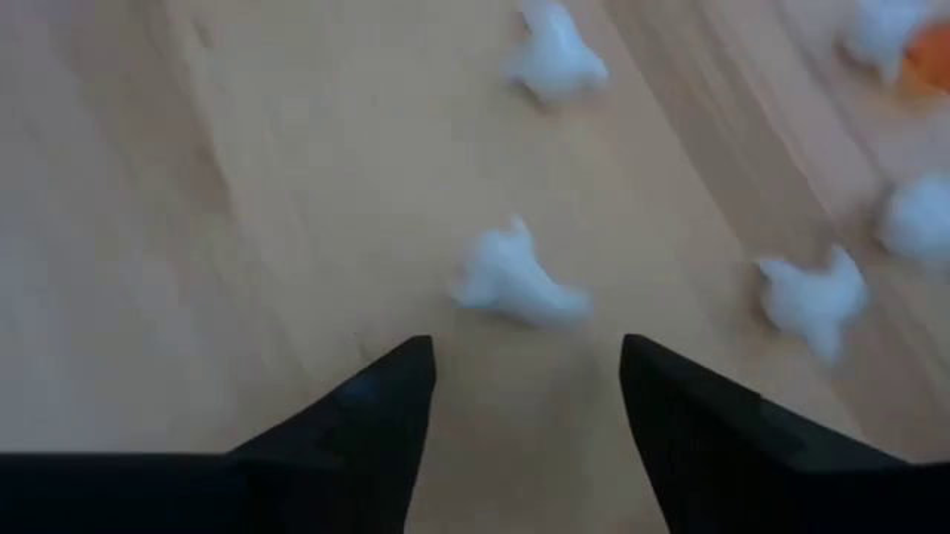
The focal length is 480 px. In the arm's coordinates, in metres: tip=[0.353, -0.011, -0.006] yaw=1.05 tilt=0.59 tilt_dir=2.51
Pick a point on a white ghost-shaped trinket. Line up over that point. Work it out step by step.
White ghost-shaped trinket: pixel (518, 282)
Where the gripper would land: (523, 352)
Gap right in the image ≈ -0.001 m
Gap up in the image ≈ 0.016 m
Image right, in the arm's axes = (cos(yaw), sin(yaw)) = (cos(1.05), sin(1.05)) = (0.498, 0.867)
Image up, in the arm's axes = (-sin(yaw), cos(yaw)) = (-0.867, 0.498)
Move = gap right × image right + gap up × image up = -0.001 × (0.498, 0.867) + 0.016 × (-0.867, 0.498) = (-0.014, 0.007) m
Goal = tip + move = (0.353, -0.011) + (-0.014, 0.007) = (0.339, -0.004) m
Length of the move = √((-0.014)² + 0.007²) = 0.016 m
Already lined up (within 0.02 m)? 0.016 < 0.02, so yes
